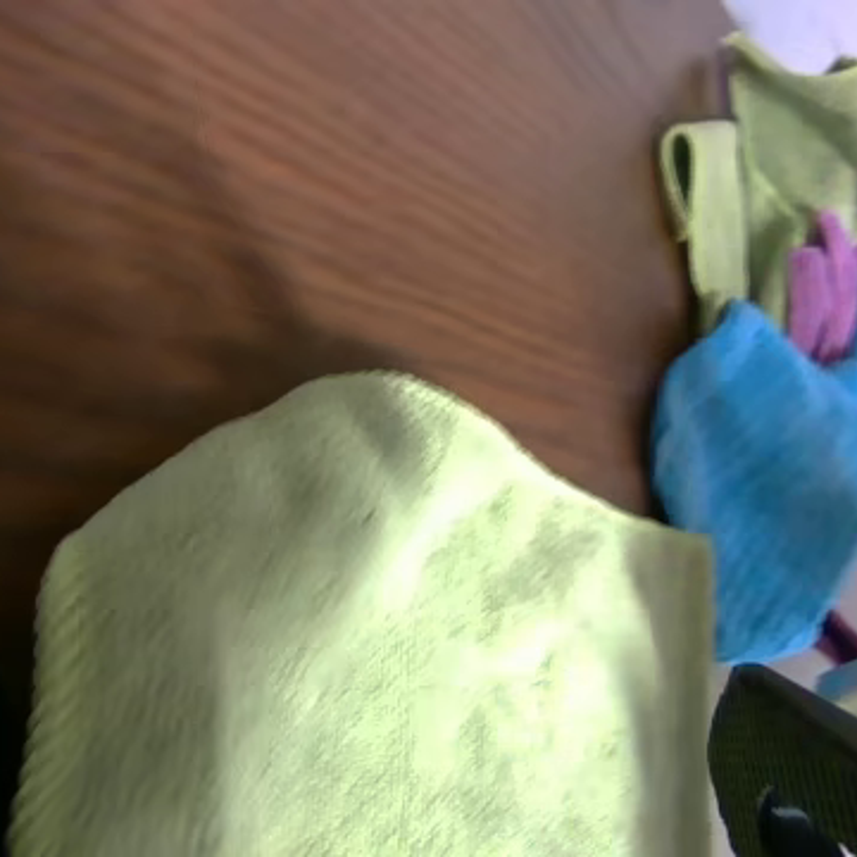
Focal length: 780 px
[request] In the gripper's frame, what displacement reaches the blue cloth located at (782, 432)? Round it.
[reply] 8 inches to the right, 3 inches down, 10 inches forward
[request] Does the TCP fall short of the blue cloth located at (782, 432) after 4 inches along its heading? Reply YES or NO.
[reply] YES
